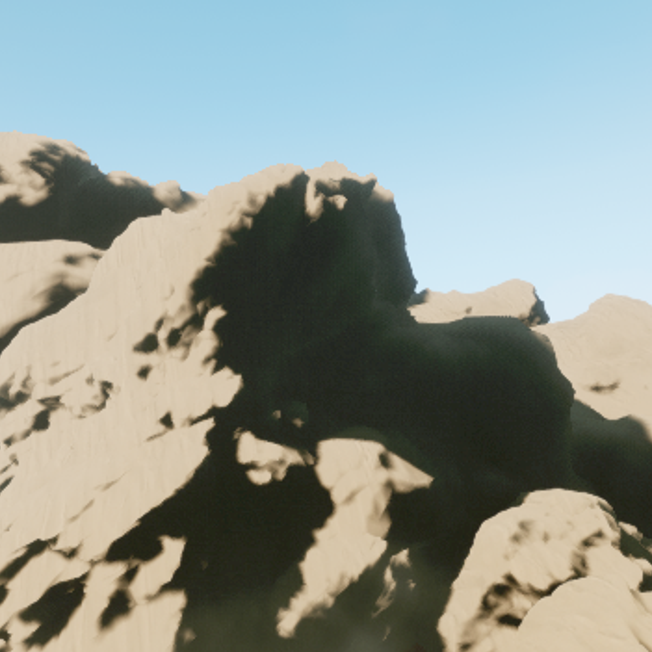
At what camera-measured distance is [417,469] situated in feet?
165

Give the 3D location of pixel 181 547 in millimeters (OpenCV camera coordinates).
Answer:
(-9437, 14653, 40083)

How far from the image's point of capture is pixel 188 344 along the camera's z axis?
51.8 metres

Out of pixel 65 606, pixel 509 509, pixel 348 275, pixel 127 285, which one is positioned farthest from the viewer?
pixel 127 285

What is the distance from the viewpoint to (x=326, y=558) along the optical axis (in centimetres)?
4274

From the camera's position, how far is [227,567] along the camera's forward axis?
4172cm

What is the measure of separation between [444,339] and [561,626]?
4304cm

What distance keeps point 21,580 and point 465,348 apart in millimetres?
46352

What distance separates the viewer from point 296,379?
55.0m

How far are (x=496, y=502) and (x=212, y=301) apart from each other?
1258 inches

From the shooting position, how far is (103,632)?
4018cm

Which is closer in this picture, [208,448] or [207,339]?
[208,448]

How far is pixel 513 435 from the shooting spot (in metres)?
59.3

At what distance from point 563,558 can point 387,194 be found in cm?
4354

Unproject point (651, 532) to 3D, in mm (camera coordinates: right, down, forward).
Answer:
(34912, 22195, 61250)

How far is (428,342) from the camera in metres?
64.6

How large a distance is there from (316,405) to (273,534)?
1290cm

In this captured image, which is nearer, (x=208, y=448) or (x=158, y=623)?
(x=158, y=623)

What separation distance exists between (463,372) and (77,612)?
4097 cm

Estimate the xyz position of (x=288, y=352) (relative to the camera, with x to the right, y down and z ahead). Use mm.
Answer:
(-3429, 2597, 57864)

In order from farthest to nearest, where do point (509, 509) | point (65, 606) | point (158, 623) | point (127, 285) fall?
point (127, 285), point (509, 509), point (65, 606), point (158, 623)

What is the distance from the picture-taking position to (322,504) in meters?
46.6

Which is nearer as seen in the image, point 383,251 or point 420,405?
point 420,405
